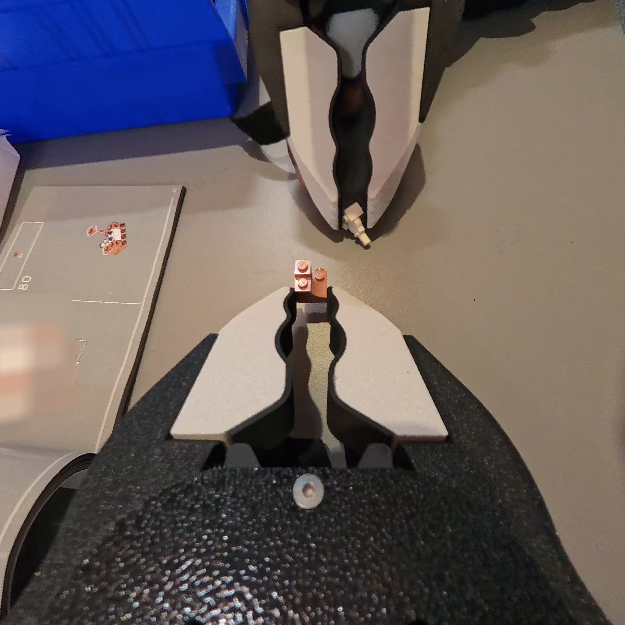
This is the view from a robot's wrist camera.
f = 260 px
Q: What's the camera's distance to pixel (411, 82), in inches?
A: Depth: 4.9 inches.
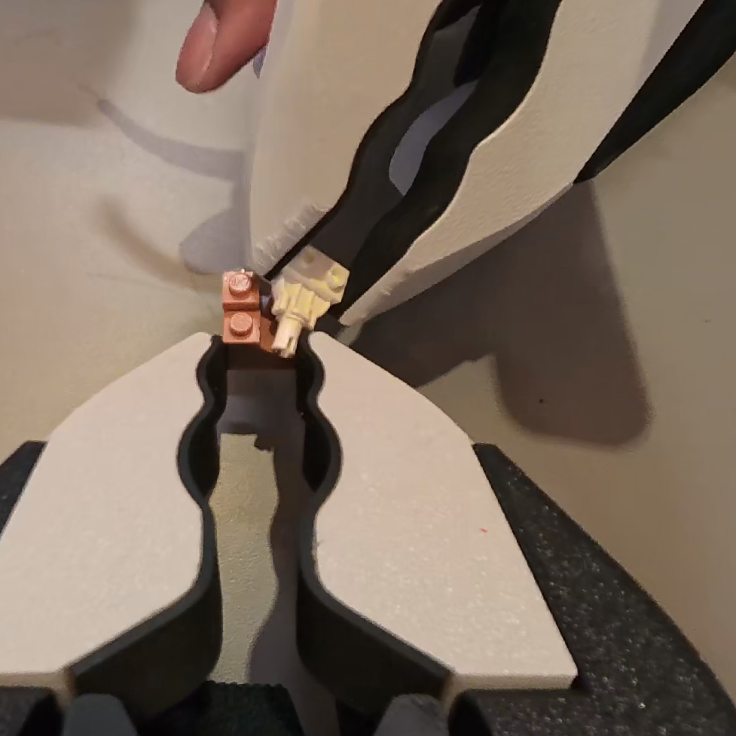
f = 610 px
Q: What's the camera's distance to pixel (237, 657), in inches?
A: Depth: 5.4 inches.
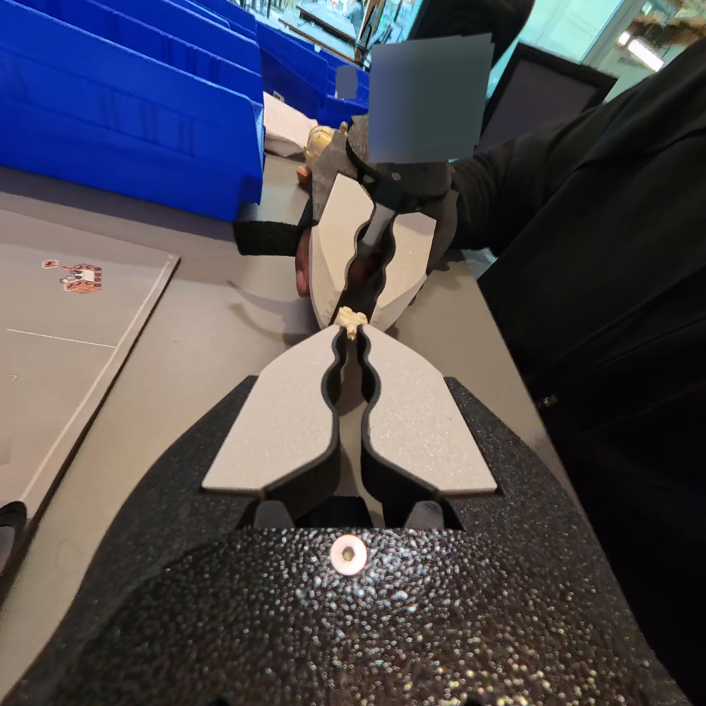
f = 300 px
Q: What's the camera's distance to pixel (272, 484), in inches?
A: Depth: 2.5 inches.
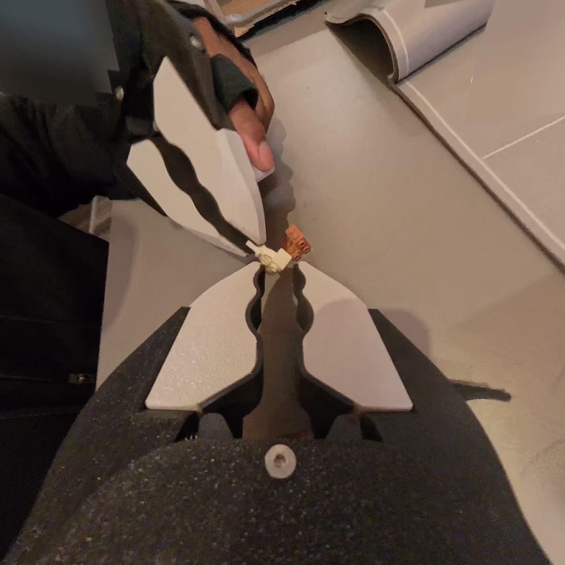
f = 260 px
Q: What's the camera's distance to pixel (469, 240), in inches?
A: Depth: 5.5 inches.
